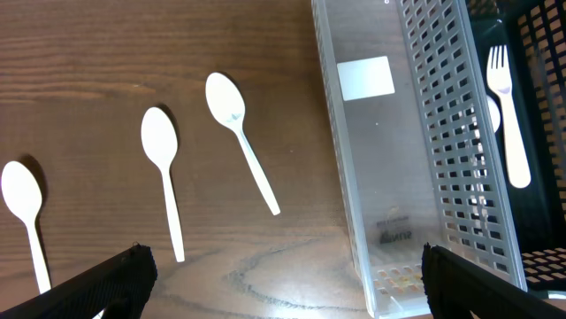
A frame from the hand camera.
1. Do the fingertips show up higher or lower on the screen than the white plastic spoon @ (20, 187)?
Lower.
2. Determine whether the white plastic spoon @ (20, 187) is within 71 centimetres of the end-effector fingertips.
Yep.
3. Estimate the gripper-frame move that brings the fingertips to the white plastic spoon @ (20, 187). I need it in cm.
Left by 28.6 centimetres, then down by 9.0 centimetres, then forward by 19.1 centimetres.
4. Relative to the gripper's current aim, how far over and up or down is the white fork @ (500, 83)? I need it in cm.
Right by 24.3 centimetres, then up by 0.8 centimetres.
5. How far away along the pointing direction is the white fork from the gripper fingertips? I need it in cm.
25.7 centimetres.
